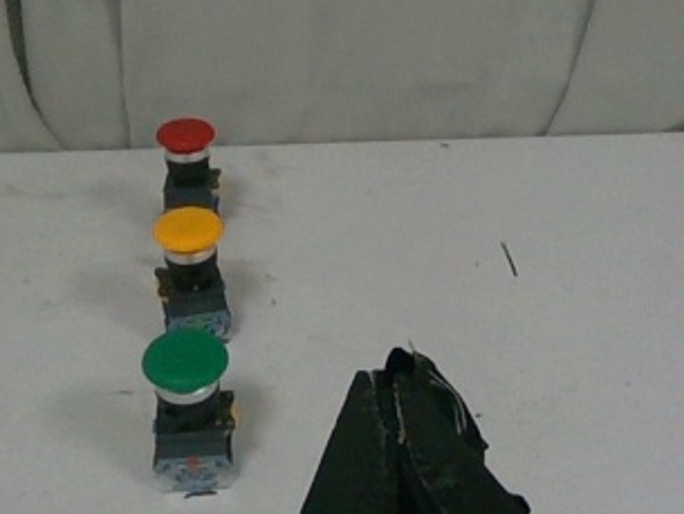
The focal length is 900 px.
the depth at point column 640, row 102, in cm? about 70.1 centimeters
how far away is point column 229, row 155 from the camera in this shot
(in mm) about 687 millimeters
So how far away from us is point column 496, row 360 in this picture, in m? about 0.509 meters
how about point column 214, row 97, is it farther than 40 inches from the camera no
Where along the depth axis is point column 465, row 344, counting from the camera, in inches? about 20.4 inches
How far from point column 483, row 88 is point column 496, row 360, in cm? about 25.3 centimeters
